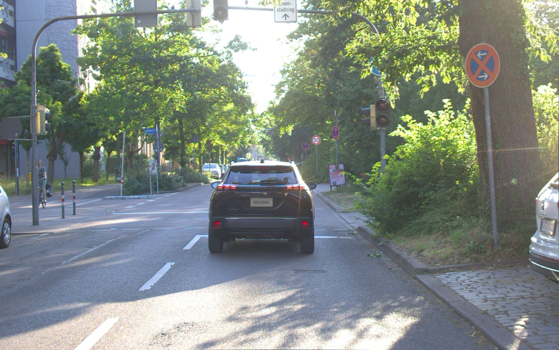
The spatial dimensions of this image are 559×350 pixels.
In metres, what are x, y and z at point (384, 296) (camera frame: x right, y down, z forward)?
(1.26, 1.46, 11.77)

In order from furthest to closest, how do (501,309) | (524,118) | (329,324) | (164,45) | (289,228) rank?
(164,45)
(289,228)
(524,118)
(501,309)
(329,324)

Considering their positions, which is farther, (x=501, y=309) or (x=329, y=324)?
(x=501, y=309)

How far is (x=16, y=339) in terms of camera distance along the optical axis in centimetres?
895

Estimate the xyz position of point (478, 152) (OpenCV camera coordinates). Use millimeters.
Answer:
(3467, -329, 17245)

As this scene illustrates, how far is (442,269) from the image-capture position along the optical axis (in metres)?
13.5

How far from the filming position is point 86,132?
188 feet

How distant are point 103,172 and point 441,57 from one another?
198ft

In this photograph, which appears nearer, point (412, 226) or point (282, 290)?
point (282, 290)

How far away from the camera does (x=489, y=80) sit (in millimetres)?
13571

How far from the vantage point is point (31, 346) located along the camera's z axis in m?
8.45

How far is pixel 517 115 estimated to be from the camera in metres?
13.9

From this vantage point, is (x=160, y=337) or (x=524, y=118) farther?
(x=524, y=118)

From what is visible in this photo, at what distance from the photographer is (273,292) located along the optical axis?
12028mm

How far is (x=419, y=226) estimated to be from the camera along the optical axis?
1823cm

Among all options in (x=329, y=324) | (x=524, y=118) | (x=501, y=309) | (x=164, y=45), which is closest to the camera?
(x=329, y=324)

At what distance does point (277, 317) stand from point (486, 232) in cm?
550

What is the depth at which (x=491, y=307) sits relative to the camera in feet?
34.6

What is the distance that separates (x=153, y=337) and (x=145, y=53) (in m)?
47.8

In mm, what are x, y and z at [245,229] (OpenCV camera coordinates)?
(-505, 909, 15651)

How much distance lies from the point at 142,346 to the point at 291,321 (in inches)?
72.6

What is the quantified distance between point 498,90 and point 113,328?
6.49 m

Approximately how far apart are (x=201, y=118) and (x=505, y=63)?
6076 centimetres
